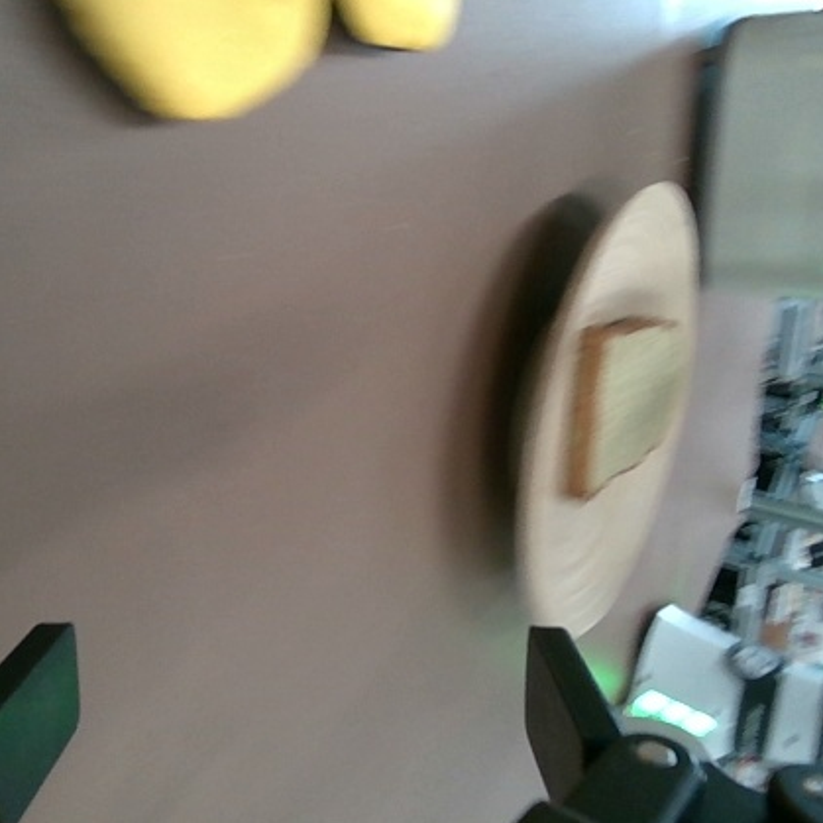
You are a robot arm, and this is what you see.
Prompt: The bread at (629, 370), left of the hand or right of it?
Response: The answer is right.

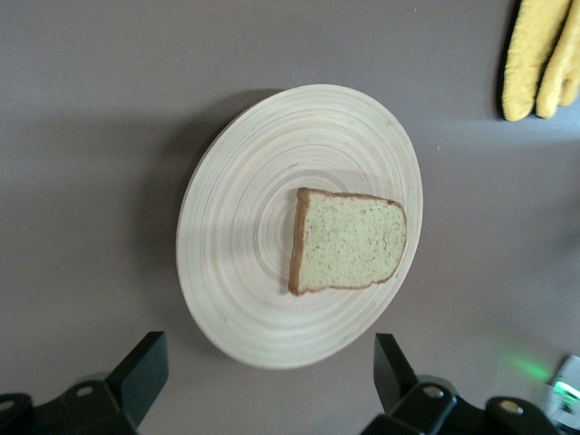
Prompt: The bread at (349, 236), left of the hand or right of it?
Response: The answer is right.

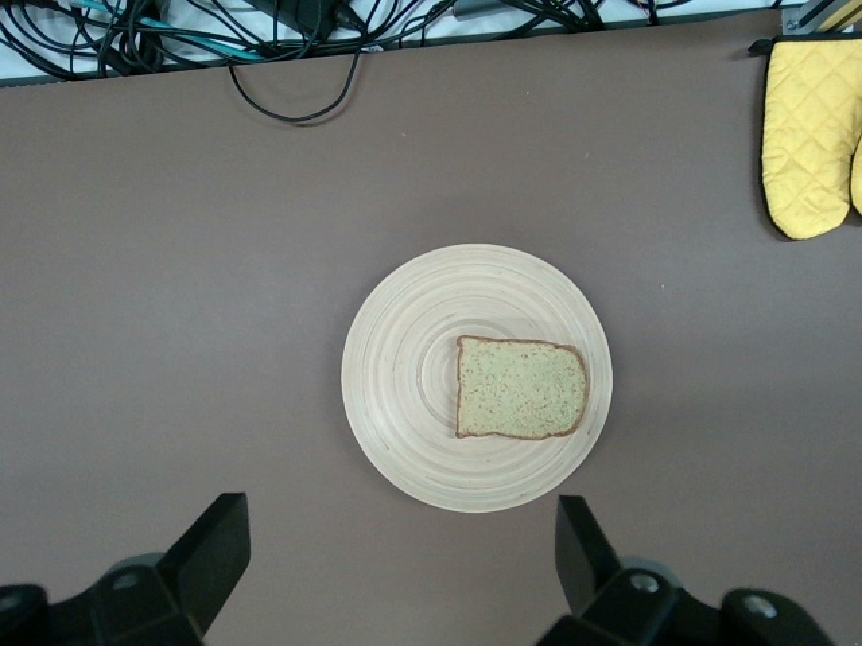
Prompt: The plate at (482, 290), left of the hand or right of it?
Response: The answer is right.

